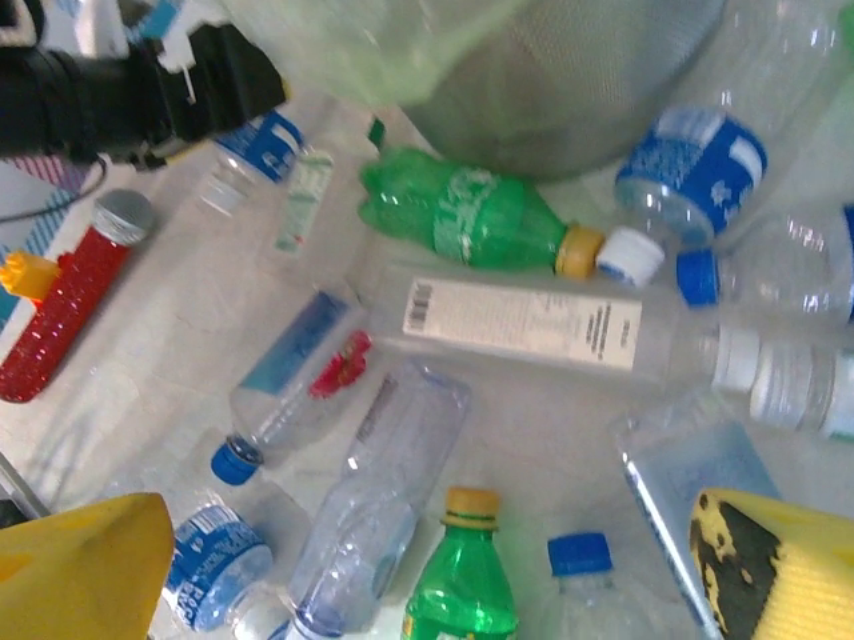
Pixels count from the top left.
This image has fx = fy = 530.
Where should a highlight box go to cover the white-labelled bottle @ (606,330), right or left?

Right

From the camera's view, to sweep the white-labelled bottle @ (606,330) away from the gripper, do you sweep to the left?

No

